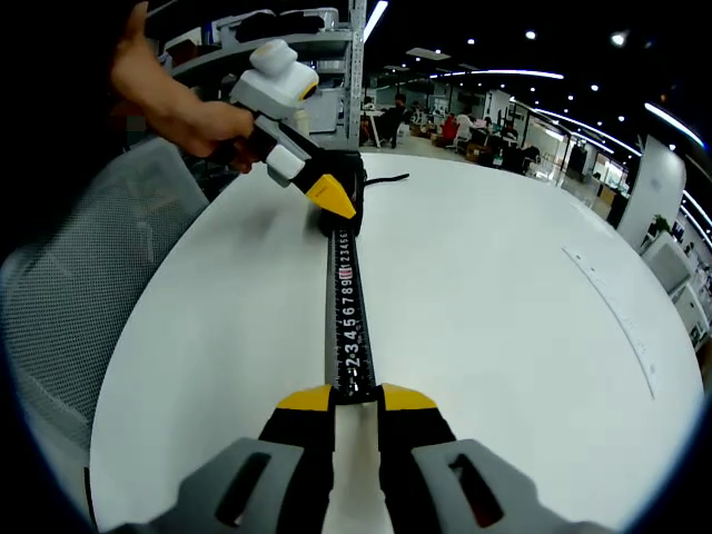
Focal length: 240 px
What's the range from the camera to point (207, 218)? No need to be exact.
I'd estimate 29 centimetres.
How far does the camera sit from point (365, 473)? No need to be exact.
Estimated at 9 centimetres.
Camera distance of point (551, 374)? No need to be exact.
13 centimetres, roughly.
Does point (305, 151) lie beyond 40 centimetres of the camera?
No.
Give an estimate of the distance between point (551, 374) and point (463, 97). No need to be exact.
About 637 centimetres apart.
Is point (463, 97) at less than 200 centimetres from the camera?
No.
